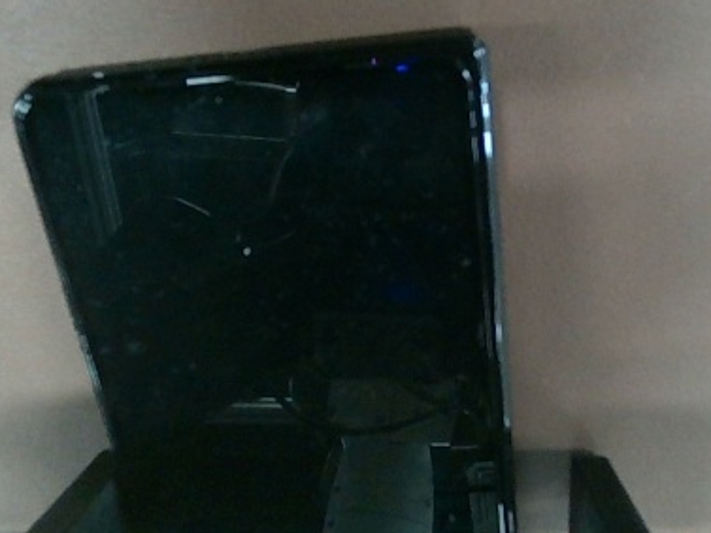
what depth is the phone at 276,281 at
approximately 11.8 cm
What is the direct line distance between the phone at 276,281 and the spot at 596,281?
approximately 5.5 cm
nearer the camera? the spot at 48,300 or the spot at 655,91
the spot at 655,91
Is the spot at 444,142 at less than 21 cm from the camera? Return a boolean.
true
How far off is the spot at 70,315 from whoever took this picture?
approximately 12.5 cm
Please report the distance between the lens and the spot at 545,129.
approximately 11.3 cm
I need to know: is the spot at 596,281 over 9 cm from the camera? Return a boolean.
true
